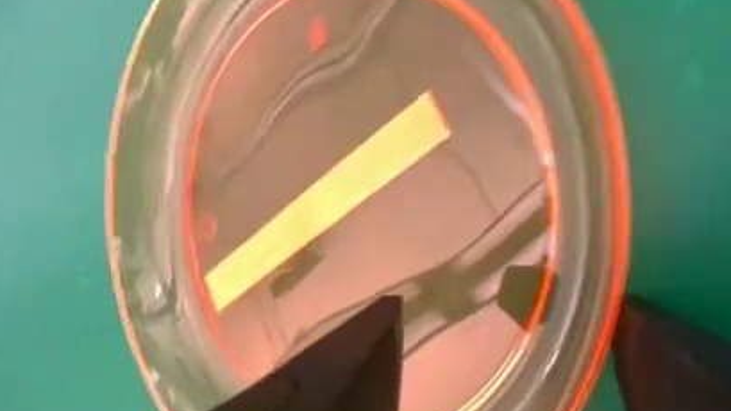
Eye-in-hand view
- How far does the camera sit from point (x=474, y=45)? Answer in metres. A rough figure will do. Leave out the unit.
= 0.12
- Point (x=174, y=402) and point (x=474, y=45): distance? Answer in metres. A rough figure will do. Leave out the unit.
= 0.13
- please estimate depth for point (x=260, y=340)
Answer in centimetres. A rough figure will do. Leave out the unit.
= 17
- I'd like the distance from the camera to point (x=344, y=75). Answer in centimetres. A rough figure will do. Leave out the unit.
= 15
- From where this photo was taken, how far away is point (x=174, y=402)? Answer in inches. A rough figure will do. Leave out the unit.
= 7
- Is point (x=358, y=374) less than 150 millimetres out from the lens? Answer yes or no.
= Yes
